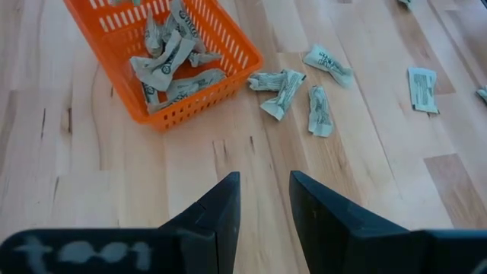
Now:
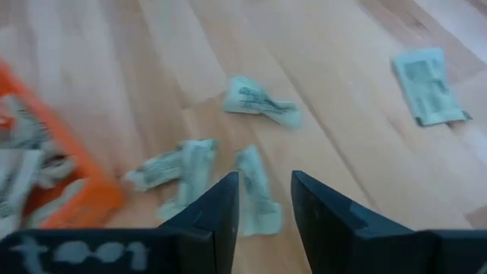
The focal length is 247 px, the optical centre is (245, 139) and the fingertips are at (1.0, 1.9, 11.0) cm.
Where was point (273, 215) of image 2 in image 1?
[328, 126]
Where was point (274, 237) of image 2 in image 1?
[325, 139]
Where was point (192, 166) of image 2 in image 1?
[290, 84]
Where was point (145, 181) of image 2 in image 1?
[257, 84]
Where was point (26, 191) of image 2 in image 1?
[181, 63]
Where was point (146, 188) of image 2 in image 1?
[256, 89]
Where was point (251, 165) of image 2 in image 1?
[322, 96]
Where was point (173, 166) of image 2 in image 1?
[274, 82]
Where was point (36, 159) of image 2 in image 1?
[192, 46]
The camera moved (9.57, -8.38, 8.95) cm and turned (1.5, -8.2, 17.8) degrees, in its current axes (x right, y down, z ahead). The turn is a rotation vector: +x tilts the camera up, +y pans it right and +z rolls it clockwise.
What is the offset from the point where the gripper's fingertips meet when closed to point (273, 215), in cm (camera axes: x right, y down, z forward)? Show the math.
In image 1: (328, 126)
Lens distortion: small
With the camera's turn undone = (328, 126) rotated by (-1.5, 8.2, -17.8) degrees = (361, 100)
Disparity in y = 100 − 215 = -115 px
Pixels from centre = 100 − 139 = -39 px
Depth = (focal length × move down − pixels from centre × move ahead) / disparity = (247 × (-8.38) − (-39) × 8.95) / (-115) = (-2069.86 − (-349.05)) / (-115) = -1720.81 / (-115) = 15.0 cm
Right of the camera = (x − centre x) × depth / focal length = (273 − 245) × 15.0 / 247 = 1.7 cm
Down from the camera = (y − centre y) × depth / focal length = (215 − 139) × 15.0 / 247 = 4.6 cm
Offset = (right, down, depth) − fingertips = (1.7, 4.6, 15.0) − (1.0, 1.9, 11.0) = (0.7, 2.7, 4.0) cm
Between the fingers? no
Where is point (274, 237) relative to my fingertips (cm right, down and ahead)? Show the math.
In image 1: (325, 139)
Lens distortion: small
With the camera's turn undone = (325, 139) rotated by (-1.5, 8.2, -17.8) degrees = (362, 114)
Disparity in y = 114 − 237 = -123 px
Pixels from centre = 114 − 139 = -25 px
Depth = (focal length × move down − pixels from centre × move ahead) / disparity = (247 × (-8.38) − (-25) × 8.95) / (-123) = (-2069.86 − (-223.75)) / (-123) = -1846.11 / (-123) = 15.0 cm
Right of the camera = (x − centre x) × depth / focal length = (274 − 245) × 15.0 / 247 = 1.8 cm
Down from the camera = (y − centre y) × depth / focal length = (237 − 139) × 15.0 / 247 = 6.0 cm
Offset = (right, down, depth) − fingertips = (1.8, 6.0, 15.0) − (1.0, 1.9, 11.0) = (0.8, 4.1, 4.0) cm
Between the fingers? no
